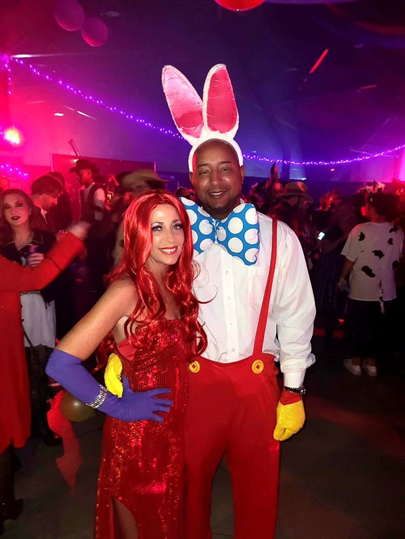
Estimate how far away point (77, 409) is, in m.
2.66
